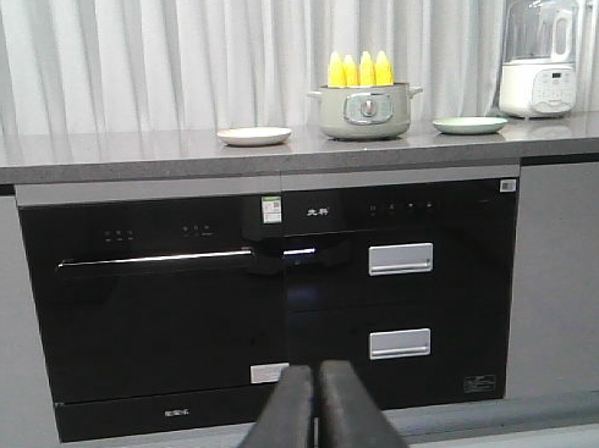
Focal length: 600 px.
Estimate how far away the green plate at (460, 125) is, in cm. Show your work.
Real span ≈ 17.8 cm
Edge pixels: (434, 125), (504, 125)
Span in pixels = 504 - 434 = 70 px
Distance from the camera = focal length × real span / span in pixels = 600 × 17.8 / 70 = 152.6 cm
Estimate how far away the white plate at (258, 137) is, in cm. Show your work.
Real span ≈ 17.9 cm
Edge pixels: (218, 137), (289, 137)
Span in pixels = 289 - 218 = 71 px
Distance from the camera = focal length × real span / span in pixels = 600 × 17.9 / 71 = 151.3 cm
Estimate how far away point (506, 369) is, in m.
1.67
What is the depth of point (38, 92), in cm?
188.7
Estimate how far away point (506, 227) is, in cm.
153.4
